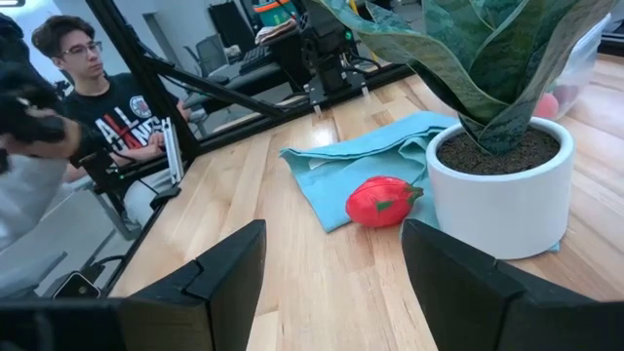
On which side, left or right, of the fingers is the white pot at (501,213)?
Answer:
right
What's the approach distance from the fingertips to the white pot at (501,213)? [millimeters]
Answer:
96
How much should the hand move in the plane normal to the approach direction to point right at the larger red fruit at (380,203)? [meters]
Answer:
0.057 right, then 0.071 down
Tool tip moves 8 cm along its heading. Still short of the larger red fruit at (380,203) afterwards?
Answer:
yes
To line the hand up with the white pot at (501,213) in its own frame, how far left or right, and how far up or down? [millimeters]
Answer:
121 right, then 43 down
